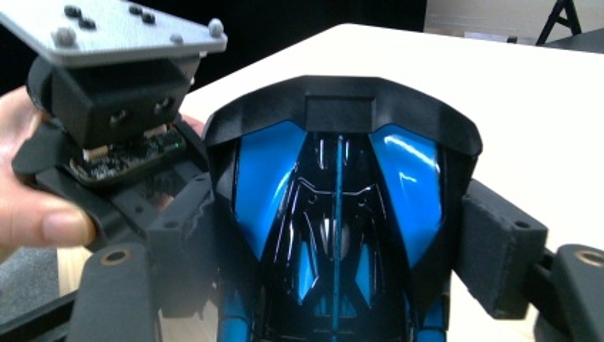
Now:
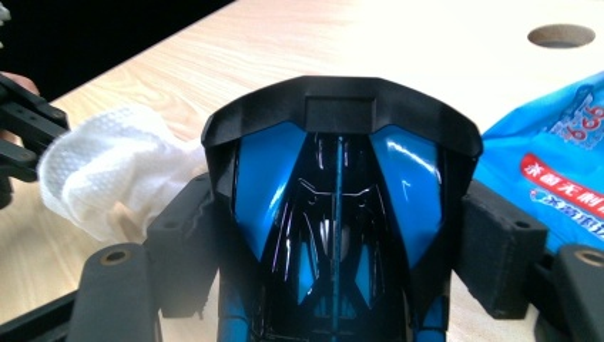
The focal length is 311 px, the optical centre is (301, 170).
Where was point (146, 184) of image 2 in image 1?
hidden
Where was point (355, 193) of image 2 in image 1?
moved
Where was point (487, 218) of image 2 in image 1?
on the gripper
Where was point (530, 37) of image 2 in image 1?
out of view
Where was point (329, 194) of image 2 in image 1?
moved
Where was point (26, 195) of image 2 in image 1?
hidden
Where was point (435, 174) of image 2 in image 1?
moved
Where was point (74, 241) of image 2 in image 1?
hidden
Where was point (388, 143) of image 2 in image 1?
moved
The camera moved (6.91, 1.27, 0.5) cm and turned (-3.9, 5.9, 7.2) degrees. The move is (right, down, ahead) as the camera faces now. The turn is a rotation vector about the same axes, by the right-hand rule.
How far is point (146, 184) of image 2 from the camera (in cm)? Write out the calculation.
Match in image 1: hidden, so can't triangulate
Depth: about 18.8 cm
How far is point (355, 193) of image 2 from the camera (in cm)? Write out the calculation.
Match in image 1: it moved, so can't triangulate
Depth: about 7.5 cm
